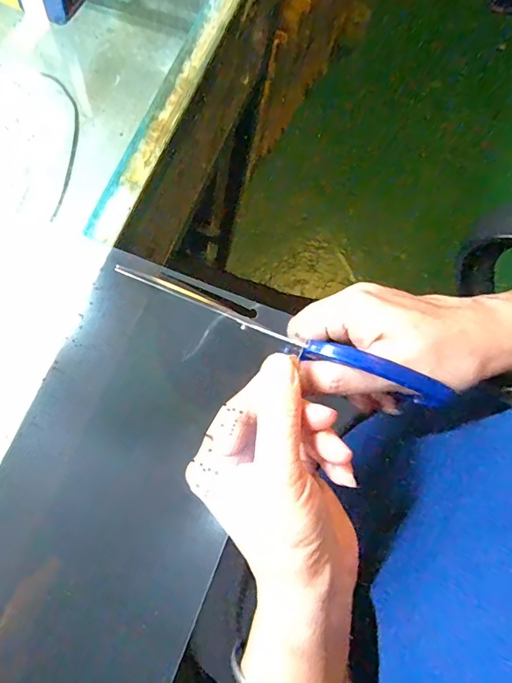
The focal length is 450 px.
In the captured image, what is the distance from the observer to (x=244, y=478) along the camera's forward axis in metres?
0.232

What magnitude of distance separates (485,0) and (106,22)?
110.7 centimetres

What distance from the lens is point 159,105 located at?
30.4 cm

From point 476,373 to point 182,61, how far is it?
0.277m

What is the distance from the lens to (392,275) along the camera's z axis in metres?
1.241

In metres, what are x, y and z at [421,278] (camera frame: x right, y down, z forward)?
(0.384, -0.162, 1.239)

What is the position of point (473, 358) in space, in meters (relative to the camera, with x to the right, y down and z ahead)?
(0.102, 0.008, 0.254)

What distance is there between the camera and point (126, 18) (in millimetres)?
519

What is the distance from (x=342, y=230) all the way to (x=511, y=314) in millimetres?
939

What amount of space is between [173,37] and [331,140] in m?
0.689

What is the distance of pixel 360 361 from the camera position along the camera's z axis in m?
0.243

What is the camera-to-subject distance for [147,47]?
51.6 cm

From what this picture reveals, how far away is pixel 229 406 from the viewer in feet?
0.777

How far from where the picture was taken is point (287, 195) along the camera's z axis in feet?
3.685

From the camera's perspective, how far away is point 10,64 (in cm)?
40.7

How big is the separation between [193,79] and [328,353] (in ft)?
0.719

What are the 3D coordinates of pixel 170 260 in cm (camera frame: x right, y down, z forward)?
(-12.2, -10.8, 58.0)

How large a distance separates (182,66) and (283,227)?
863 millimetres
